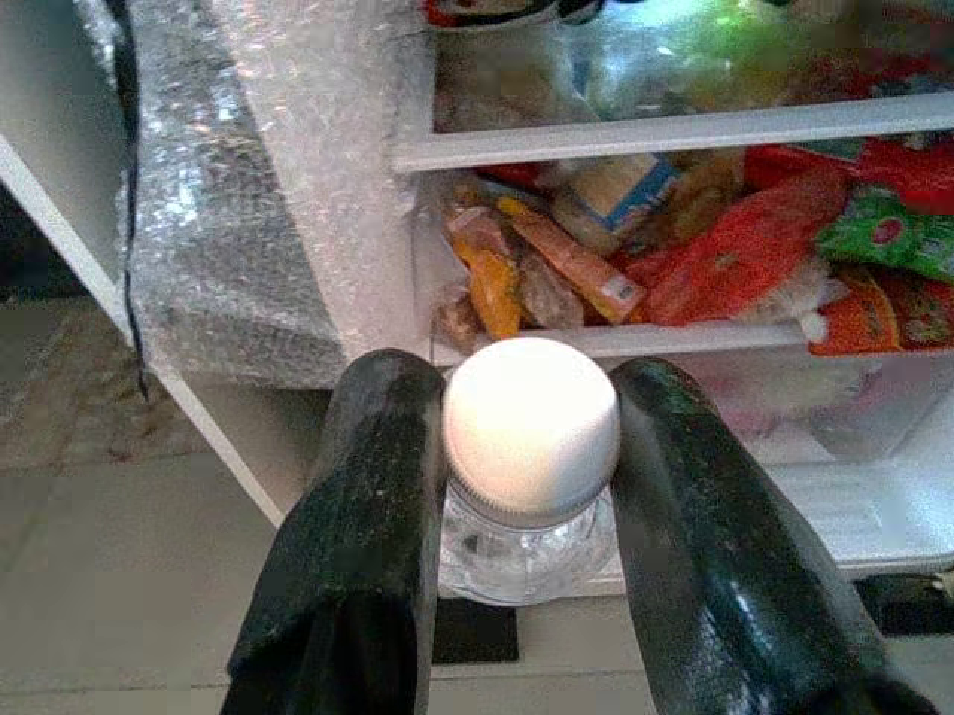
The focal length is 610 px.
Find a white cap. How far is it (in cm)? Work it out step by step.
Pixel: (531, 416)
Endpoints: (531, 338), (531, 526)
Span in pixels = 526 - 338 = 188 px
Physical span: about 2.8 cm
Depth = focal length * physical span / span in pixels = 610 * 2.8 / 188 = 9.1 cm
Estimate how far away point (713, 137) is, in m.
0.412
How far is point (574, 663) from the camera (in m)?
0.736
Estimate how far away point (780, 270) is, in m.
0.518
